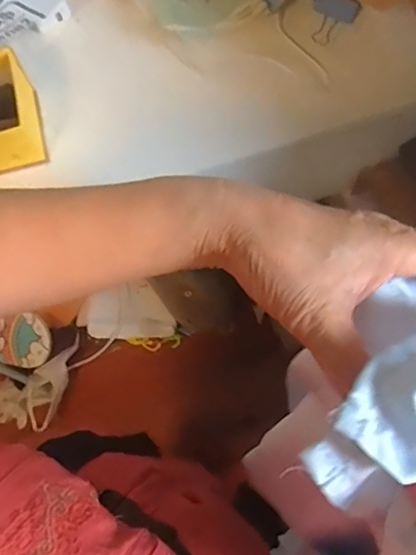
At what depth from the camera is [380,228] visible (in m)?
0.25

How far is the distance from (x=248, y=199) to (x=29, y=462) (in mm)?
172

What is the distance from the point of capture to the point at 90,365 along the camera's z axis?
1.32m

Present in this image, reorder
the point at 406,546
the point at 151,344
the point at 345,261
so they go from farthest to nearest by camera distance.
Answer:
the point at 151,344, the point at 345,261, the point at 406,546

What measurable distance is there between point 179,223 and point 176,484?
0.23 meters

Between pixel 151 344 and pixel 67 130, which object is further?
pixel 151 344

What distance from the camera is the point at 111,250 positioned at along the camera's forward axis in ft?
0.84

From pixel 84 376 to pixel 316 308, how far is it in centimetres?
116.6

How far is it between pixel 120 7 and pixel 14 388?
97.4 centimetres

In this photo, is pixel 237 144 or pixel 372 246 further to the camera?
pixel 237 144

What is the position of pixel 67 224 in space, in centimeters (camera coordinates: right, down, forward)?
(-6.7, -2.5, 25.8)

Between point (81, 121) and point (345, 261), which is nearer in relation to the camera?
point (345, 261)

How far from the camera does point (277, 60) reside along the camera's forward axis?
59.9 cm

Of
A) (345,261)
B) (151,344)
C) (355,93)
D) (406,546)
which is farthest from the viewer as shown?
(151,344)

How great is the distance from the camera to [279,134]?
1.962 ft

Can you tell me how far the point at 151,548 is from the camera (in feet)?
0.90

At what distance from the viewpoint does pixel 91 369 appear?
132.3 cm

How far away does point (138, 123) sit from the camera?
0.61m

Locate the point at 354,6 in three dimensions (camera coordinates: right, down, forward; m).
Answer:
(0.170, -0.314, 0.620)

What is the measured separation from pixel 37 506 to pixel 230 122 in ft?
1.51

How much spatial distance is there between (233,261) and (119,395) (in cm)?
114.0

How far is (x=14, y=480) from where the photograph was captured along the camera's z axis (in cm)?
25.9

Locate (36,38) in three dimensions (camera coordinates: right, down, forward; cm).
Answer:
(-19.8, -27.6, 62.8)
